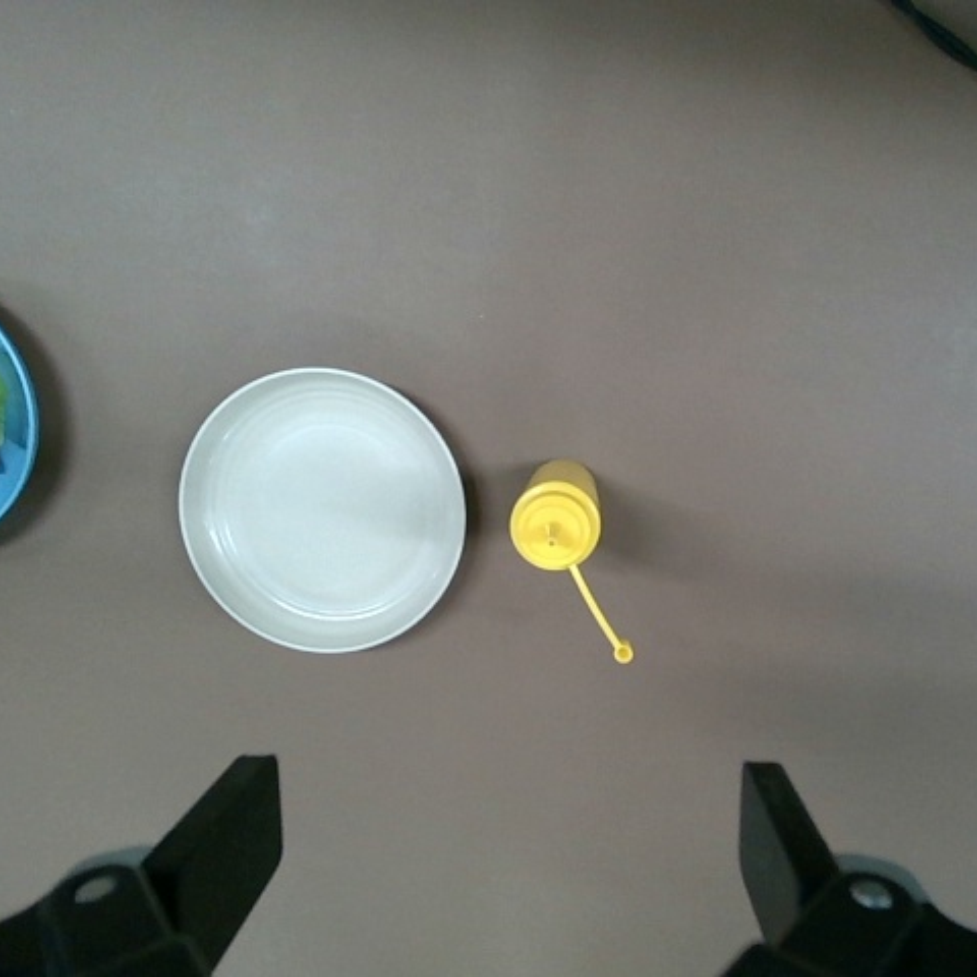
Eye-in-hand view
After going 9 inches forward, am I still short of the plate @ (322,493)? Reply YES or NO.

YES

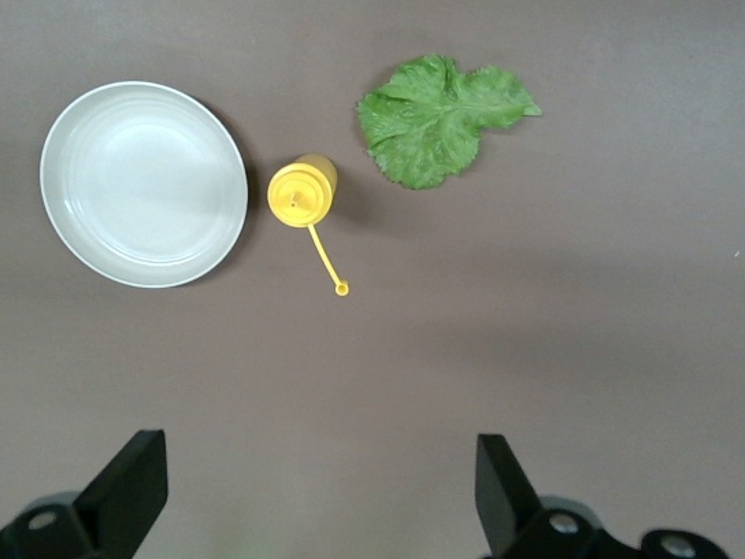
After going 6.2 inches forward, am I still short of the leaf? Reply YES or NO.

YES

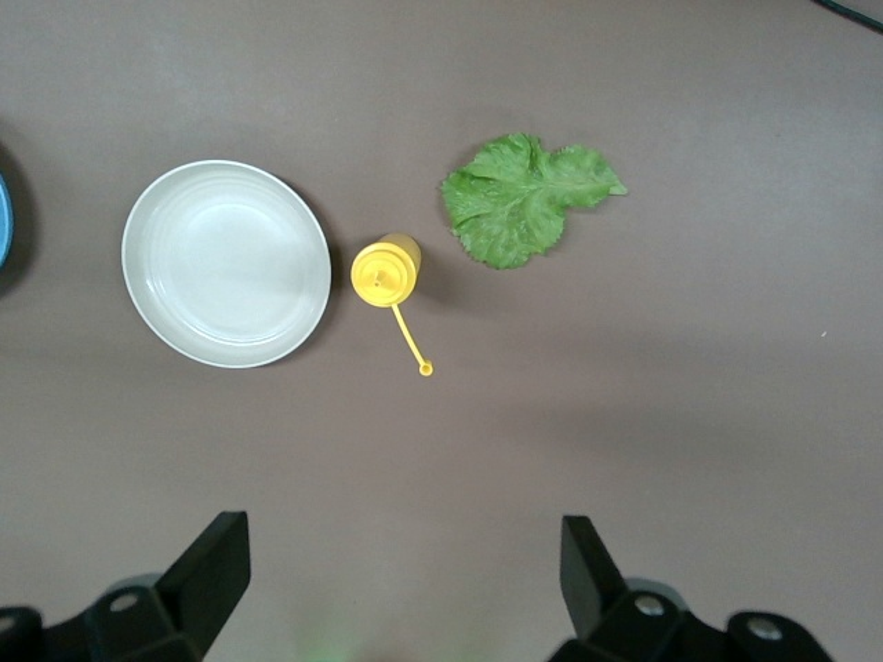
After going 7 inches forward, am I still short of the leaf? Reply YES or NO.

YES

